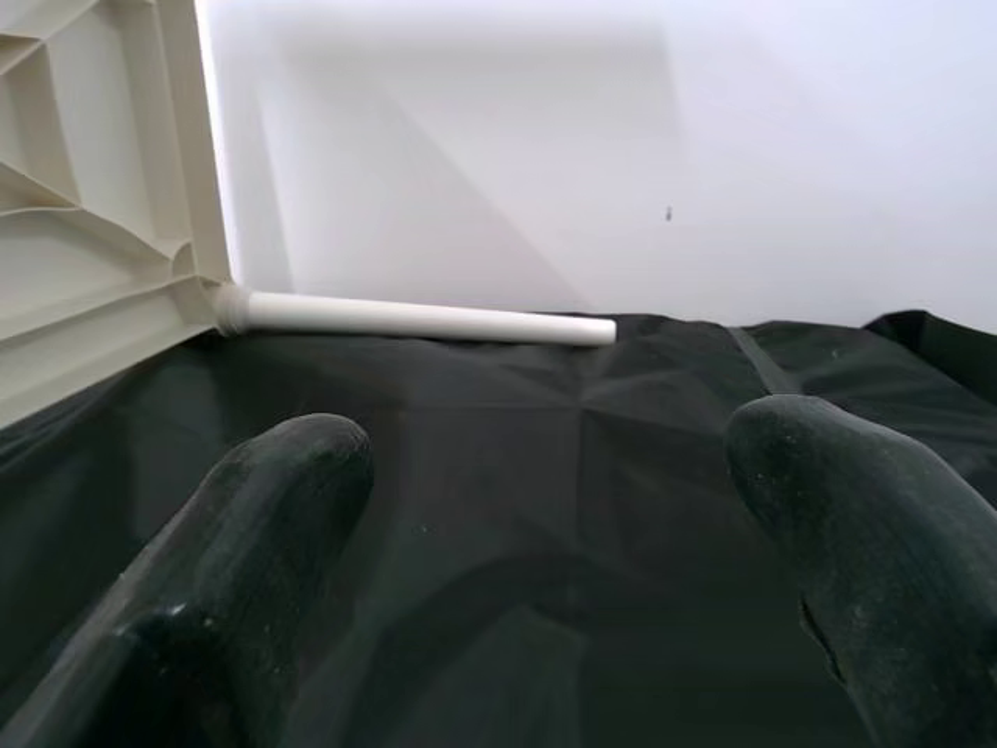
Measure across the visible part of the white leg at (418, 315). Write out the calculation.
Actual span ≈ 37.6 cm
Opposite edges: (215, 308), (613, 323)
Apparent span = √((613 - 215)² + (323 - 308)²) = 398 px
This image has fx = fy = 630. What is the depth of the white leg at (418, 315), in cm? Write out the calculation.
Depth = focal length · actual span / apparent span = 630 · 37.6 / 398 = 59.5 cm
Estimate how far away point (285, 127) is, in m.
0.65
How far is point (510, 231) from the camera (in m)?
0.65
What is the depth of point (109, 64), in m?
0.47
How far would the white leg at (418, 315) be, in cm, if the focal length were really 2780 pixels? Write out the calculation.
Depth = focal length · actual span / apparent span = 2780 · 37.6 / 398 = 262.6 cm
